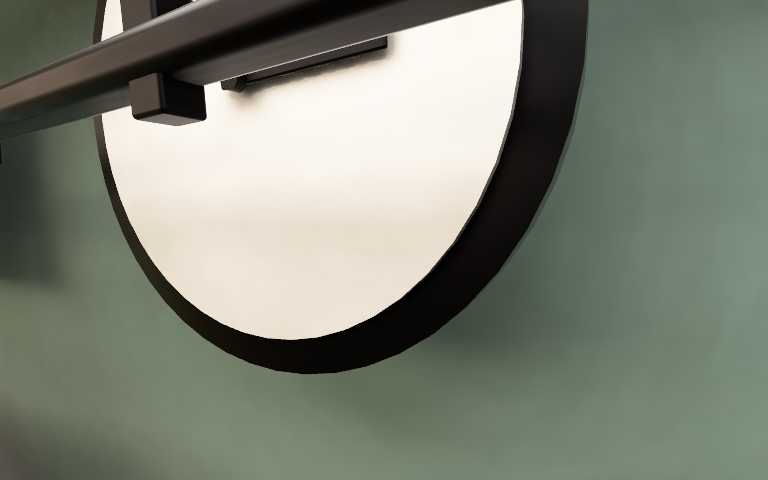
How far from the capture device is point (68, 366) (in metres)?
1.134

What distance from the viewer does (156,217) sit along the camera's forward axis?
1.567 ft

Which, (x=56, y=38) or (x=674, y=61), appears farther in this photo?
(x=56, y=38)

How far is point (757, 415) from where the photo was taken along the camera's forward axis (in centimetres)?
41.9

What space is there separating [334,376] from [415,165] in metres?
0.485

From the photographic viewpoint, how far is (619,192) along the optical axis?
0.456 metres

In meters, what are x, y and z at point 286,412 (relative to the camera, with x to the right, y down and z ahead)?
(-0.185, 0.328, 0.745)

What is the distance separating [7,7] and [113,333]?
94.6 cm

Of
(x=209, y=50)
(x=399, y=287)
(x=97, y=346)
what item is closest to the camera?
(x=209, y=50)

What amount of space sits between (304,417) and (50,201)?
955mm

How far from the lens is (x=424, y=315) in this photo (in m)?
0.335

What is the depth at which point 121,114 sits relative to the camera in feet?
1.603

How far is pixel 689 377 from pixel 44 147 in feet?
4.821

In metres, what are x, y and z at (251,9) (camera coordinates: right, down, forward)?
(-0.058, -0.101, 0.171)

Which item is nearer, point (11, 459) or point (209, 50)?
point (209, 50)

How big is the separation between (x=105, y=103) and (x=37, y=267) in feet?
4.071

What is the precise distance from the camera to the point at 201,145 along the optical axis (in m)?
0.427

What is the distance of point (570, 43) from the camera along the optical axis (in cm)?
26.4

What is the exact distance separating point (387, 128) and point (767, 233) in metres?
0.405

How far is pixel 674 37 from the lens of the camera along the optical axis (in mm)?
418

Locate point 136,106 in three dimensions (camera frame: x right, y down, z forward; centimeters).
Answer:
(-14.1, -7.6, 22.4)

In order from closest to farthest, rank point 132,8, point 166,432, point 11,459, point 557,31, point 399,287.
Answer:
1. point 132,8
2. point 557,31
3. point 399,287
4. point 166,432
5. point 11,459

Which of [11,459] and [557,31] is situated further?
[11,459]
